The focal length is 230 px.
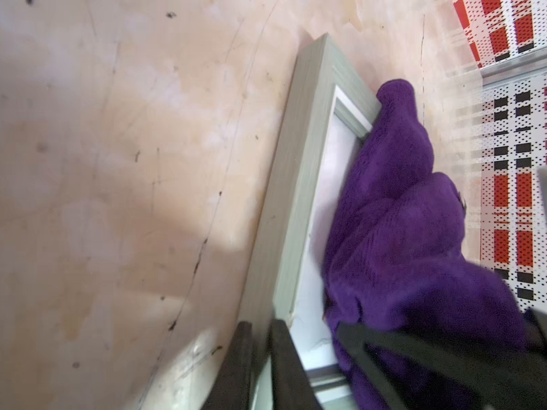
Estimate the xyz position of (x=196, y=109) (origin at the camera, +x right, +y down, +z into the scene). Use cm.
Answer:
(-3.3, -3.7, 9.3)

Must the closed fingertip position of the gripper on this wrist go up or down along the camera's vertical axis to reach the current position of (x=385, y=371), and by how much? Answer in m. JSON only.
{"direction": "down", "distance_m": 0.032}

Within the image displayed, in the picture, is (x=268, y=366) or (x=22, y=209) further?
(x=268, y=366)

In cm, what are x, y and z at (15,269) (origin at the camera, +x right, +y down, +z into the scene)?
(-7.3, 1.7, 6.0)

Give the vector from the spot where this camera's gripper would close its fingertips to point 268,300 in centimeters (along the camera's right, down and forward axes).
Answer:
(0.4, -1.0, 0.6)

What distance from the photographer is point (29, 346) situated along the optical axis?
0.203 ft

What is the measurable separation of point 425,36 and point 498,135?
462 millimetres

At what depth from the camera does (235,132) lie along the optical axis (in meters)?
0.105

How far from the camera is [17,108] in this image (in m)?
0.060

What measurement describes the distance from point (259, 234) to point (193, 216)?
0.034m

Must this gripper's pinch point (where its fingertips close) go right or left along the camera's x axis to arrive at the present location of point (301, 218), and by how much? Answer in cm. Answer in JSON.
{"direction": "right", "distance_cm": 2.1}

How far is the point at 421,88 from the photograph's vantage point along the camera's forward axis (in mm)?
275

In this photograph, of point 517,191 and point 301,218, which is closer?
point 301,218

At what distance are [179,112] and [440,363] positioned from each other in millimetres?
145

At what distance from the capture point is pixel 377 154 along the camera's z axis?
0.497 feet

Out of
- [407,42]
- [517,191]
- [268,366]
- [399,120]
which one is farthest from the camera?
[517,191]

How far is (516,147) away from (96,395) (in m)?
0.803

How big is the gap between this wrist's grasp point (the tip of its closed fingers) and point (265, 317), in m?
0.006

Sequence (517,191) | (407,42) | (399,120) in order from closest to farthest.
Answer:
(399,120) → (407,42) → (517,191)

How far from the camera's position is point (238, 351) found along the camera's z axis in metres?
0.074

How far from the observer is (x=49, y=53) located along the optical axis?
2.51 inches

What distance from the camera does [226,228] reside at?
0.103 m

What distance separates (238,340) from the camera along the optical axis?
3.12 inches

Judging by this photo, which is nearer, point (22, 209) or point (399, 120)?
point (22, 209)

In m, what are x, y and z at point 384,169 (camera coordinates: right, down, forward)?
(0.071, -0.021, 0.154)

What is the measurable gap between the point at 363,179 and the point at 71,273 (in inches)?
5.98

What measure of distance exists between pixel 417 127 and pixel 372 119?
0.034 m
